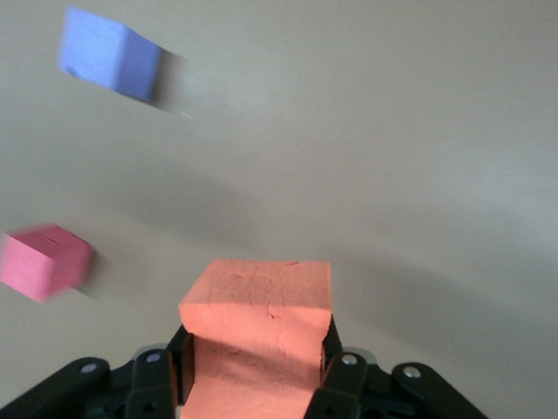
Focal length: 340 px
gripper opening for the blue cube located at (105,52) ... 0.059 m
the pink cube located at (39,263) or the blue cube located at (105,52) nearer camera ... the blue cube
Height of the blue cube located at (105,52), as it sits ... 0.059 m
